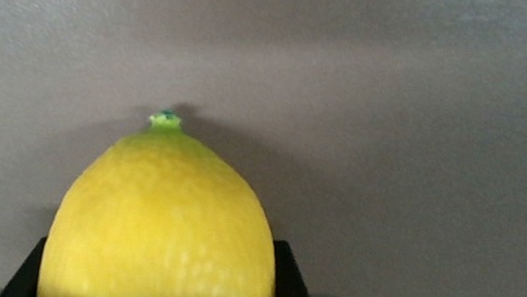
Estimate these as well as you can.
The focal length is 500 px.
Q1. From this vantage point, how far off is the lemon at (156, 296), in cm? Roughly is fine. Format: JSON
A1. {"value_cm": 10}

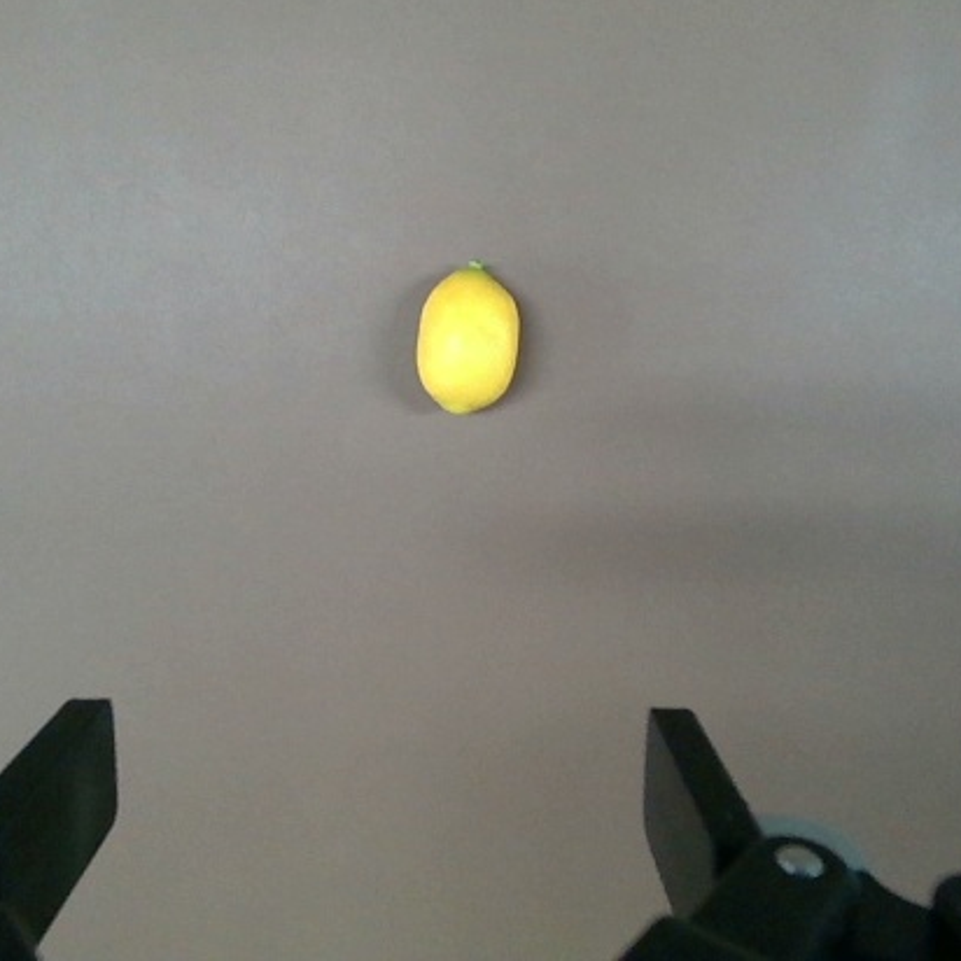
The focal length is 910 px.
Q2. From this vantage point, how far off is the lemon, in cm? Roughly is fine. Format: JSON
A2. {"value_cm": 52}

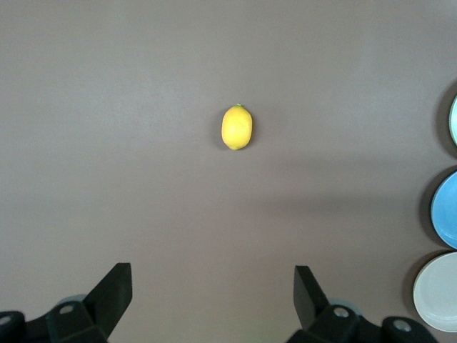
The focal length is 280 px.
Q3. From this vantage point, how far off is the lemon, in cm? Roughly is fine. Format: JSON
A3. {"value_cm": 53}

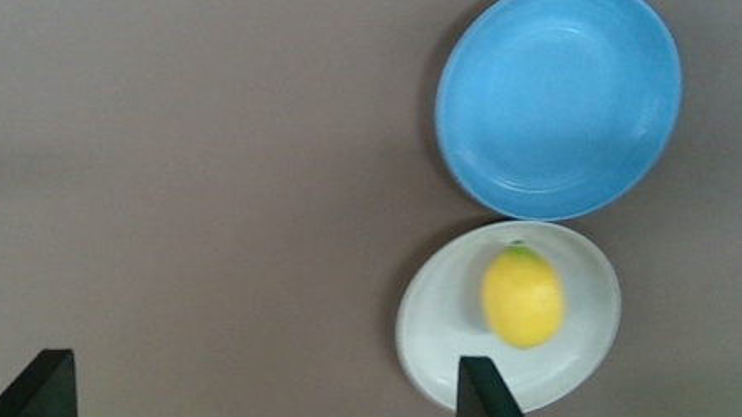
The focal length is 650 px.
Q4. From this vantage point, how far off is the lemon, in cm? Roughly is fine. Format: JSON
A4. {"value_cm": 53}

